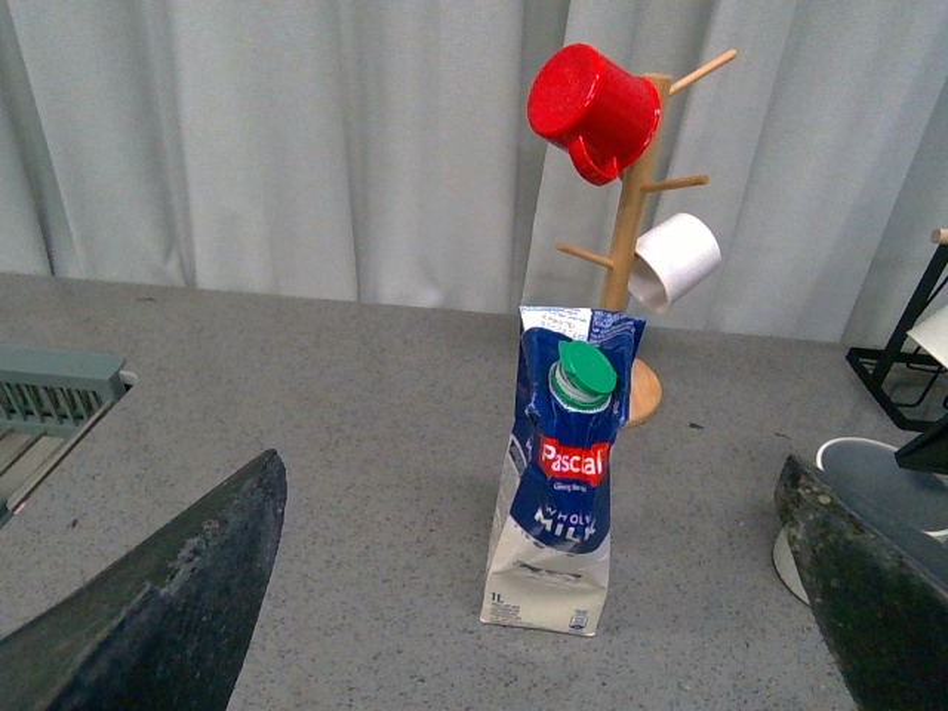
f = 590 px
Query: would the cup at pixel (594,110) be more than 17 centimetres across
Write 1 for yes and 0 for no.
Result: 0
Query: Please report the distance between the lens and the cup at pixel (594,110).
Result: Maybe 39.2 centimetres.
